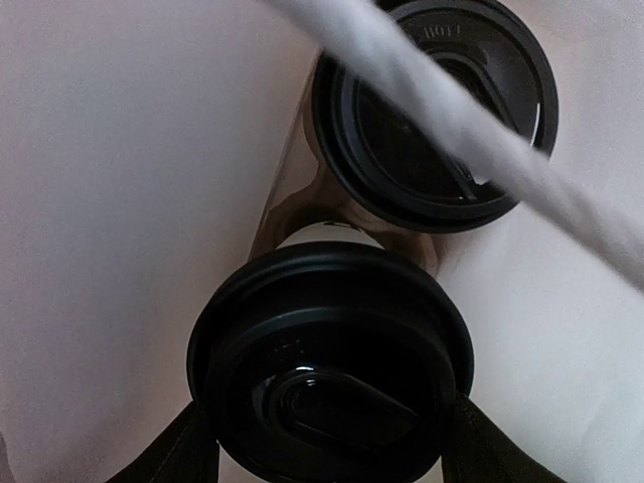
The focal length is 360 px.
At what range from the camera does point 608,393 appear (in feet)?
0.520

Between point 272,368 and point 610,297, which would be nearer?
point 272,368

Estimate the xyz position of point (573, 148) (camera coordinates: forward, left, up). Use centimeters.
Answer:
(17.5, -15.3, 5.7)

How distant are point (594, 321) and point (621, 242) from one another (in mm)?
51

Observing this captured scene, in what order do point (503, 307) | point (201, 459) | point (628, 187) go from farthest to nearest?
point (503, 307), point (628, 187), point (201, 459)

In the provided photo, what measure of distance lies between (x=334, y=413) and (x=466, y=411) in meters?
0.035

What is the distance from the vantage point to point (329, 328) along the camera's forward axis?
0.269 ft

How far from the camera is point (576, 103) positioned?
171mm

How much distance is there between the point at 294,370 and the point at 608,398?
21.2 cm

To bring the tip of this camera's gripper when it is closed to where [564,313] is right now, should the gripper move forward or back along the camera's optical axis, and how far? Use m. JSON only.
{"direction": "forward", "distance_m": 0.088}

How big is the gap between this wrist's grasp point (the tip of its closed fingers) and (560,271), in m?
0.173

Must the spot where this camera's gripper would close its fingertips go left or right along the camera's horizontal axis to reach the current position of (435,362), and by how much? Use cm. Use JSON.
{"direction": "right", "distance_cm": 2.6}

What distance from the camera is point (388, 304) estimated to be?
8.6cm

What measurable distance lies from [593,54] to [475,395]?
243 mm

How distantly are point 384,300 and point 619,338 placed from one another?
7.26 inches

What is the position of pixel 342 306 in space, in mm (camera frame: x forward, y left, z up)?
(81, -4, -15)

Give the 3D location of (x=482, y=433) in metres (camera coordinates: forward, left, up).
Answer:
(0.069, -0.037, -0.044)

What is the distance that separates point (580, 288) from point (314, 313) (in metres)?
0.184

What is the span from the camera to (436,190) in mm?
130

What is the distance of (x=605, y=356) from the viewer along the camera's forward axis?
16.3 cm

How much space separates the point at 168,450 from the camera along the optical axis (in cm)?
6.5

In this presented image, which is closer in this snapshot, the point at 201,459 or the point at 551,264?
the point at 201,459

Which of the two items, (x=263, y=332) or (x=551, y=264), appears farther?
(x=551, y=264)

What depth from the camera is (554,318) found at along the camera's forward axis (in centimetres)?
18.5

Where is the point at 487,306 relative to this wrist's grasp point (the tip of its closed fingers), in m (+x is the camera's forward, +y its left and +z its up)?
(0.118, -0.105, 0.009)

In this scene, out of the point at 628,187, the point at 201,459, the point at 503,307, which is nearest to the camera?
the point at 201,459

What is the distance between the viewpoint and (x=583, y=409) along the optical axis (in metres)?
0.169
